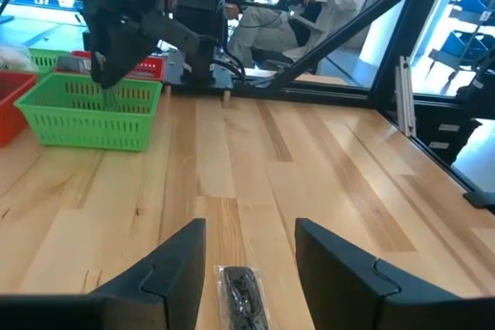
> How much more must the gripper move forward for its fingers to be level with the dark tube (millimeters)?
The dark tube: 102 millimeters.
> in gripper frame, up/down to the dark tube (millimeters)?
Nudge it 117 millimeters down.
